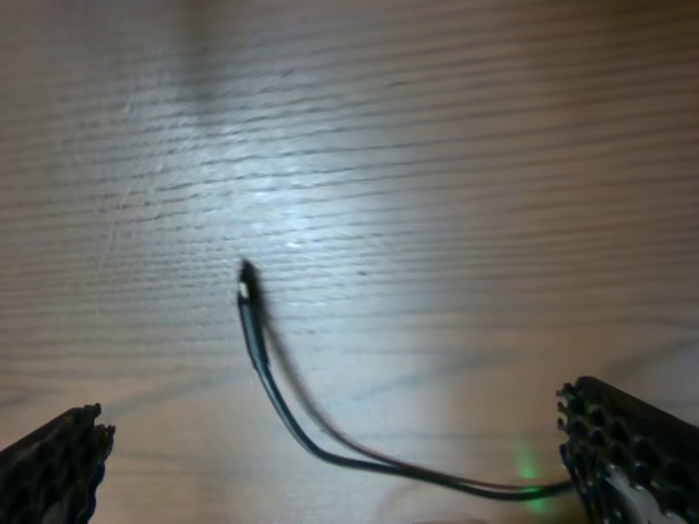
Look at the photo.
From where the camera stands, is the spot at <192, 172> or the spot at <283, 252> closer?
The spot at <192, 172>

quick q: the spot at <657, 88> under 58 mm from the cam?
No

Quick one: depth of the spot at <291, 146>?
Approx. 134 mm

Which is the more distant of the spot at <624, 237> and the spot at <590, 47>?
The spot at <624, 237>

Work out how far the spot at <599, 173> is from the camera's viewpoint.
Approx. 147 mm

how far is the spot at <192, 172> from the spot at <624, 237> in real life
Approx. 142 mm

